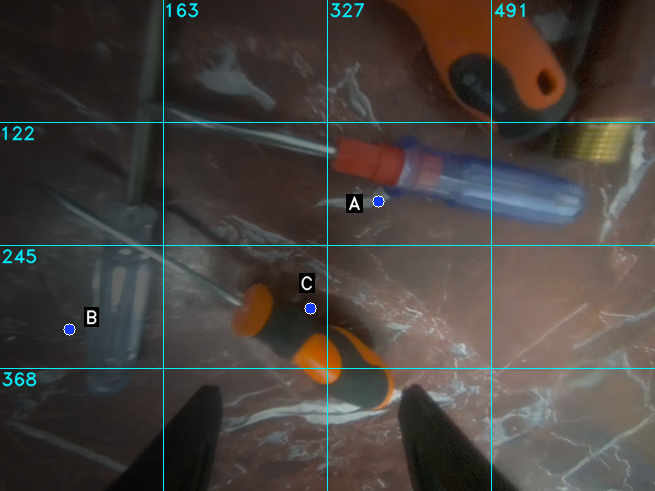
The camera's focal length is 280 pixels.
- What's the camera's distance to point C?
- around 12.9 centimetres
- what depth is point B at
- around 10.9 centimetres
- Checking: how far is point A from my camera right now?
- around 11.7 centimetres
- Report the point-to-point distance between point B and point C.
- around 10.3 centimetres
